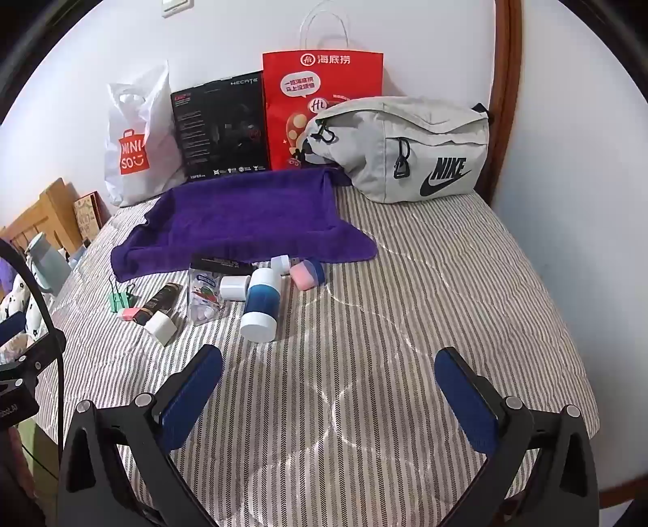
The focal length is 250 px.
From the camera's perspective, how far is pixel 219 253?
11.82 inches

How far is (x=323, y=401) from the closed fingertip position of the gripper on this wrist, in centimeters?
10.3

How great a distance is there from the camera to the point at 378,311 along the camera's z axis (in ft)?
0.88

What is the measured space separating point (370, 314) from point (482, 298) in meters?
0.15

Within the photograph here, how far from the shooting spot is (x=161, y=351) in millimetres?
225

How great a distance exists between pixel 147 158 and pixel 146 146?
2.8cm

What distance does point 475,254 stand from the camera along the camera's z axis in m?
0.33

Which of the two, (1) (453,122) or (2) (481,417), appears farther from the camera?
(1) (453,122)

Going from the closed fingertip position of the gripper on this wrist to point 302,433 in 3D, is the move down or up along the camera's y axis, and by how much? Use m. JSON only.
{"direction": "down", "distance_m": 0.097}

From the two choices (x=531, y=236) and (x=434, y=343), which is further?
(x=531, y=236)

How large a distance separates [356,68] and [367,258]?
1.206ft

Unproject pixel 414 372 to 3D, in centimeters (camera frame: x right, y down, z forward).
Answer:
(8.2, 9.3, 21.6)

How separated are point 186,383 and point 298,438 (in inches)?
5.73

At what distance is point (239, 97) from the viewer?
0.38 m

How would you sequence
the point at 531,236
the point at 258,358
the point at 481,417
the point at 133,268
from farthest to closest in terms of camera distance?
the point at 531,236 > the point at 133,268 > the point at 258,358 > the point at 481,417

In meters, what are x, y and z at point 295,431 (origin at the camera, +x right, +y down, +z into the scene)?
(-0.029, 0.132, 0.180)

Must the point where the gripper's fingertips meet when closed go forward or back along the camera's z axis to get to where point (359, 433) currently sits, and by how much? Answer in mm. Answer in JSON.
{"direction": "forward", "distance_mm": 50}

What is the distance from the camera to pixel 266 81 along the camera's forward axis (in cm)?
35.3

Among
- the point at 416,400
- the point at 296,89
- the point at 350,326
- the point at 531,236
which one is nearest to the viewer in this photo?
the point at 416,400

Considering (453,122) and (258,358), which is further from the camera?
(453,122)

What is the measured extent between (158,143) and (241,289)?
42.6 centimetres

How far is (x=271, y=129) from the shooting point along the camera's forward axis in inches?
17.11

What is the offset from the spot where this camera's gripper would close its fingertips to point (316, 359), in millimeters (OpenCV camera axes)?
(-13, 44, 99)

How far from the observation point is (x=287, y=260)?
0.965 feet

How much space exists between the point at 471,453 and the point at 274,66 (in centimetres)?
61.4

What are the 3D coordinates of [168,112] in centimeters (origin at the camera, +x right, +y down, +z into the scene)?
(-34.6, -34.9, 36.6)

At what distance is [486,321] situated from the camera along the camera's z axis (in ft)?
0.82
